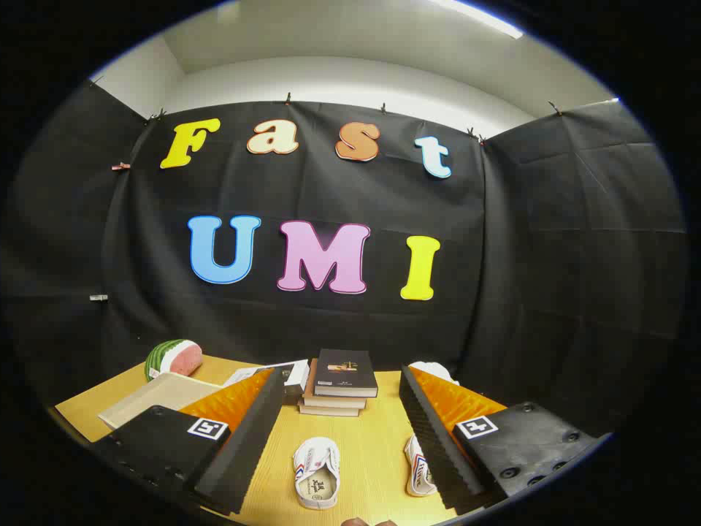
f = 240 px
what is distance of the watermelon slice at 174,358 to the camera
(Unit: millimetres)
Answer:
approx. 519 millimetres
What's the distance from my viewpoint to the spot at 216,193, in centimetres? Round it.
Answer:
approx. 89 centimetres
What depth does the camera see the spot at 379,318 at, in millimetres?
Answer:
approx. 1004 millimetres
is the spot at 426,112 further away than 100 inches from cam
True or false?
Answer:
false
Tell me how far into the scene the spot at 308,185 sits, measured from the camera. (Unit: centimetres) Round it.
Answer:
approx. 96 centimetres
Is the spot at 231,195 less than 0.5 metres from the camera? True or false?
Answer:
false
